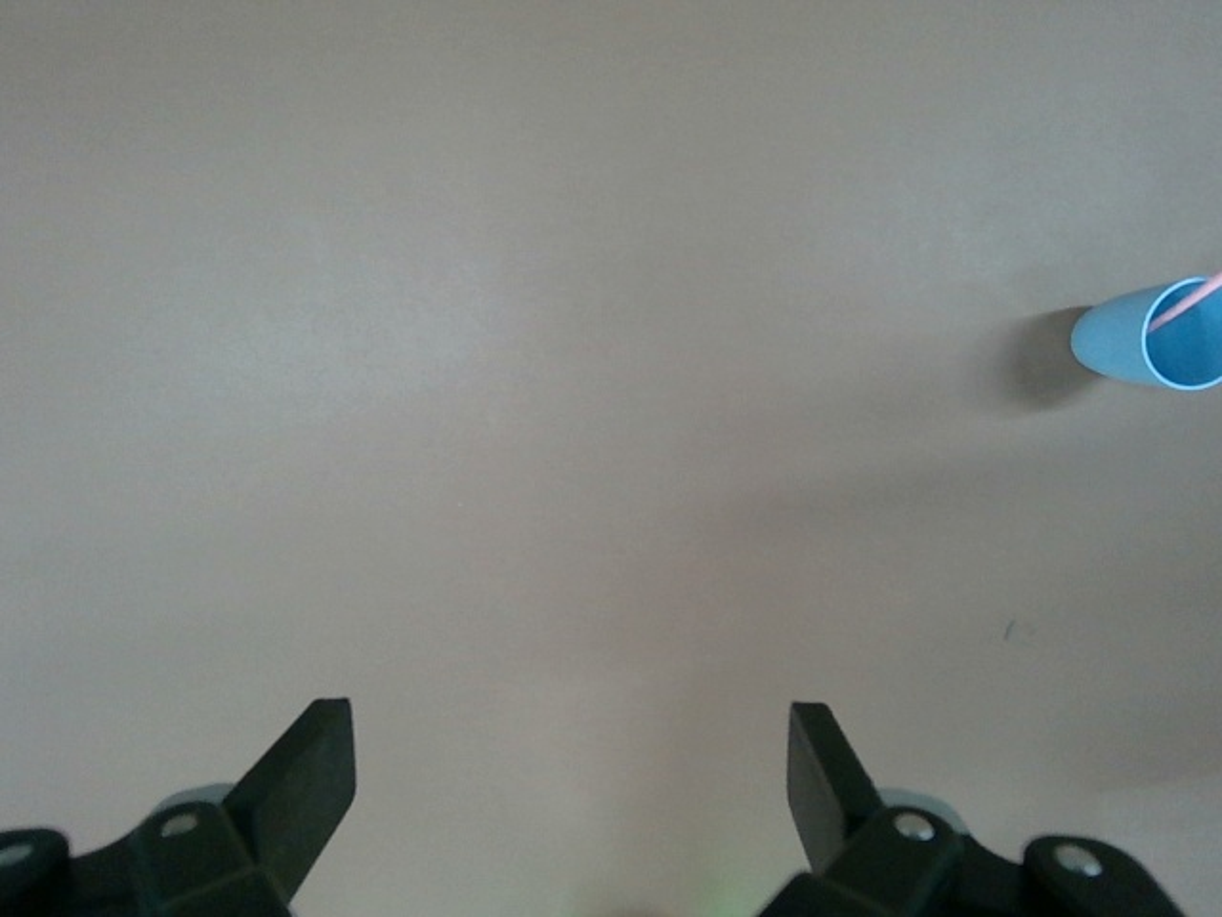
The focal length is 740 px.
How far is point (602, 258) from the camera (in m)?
0.608
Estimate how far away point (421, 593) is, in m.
0.653
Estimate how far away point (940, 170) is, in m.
0.596
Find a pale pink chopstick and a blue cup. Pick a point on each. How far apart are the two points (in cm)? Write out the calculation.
Pale pink chopstick: at (1177, 310), depth ≈ 54.4 cm
Blue cup: at (1177, 358), depth ≈ 58.0 cm
Difference across the image ≈ 4.1 cm
Depth difference = 58.0 − 54.4 = 3.6 cm
Total distance = √(difference across the image² + depth difference²) = √(4.1² + 3.6²) = 5.5 cm
